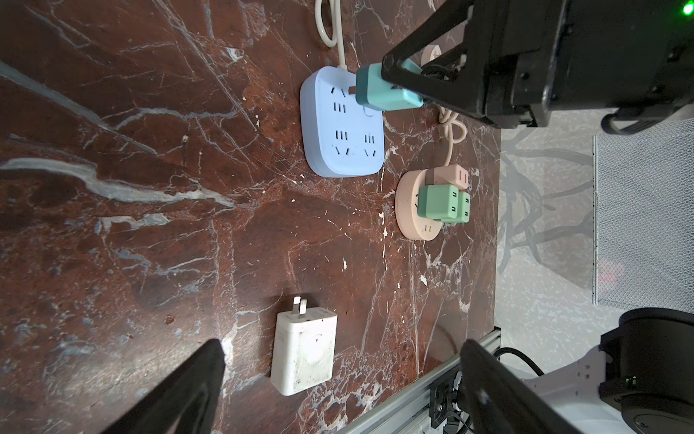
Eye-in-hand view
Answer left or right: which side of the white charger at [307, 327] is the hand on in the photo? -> right
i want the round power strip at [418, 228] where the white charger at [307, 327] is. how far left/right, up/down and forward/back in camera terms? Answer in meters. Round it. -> 0.14 m to the left, 0.08 m down, 0.13 m back
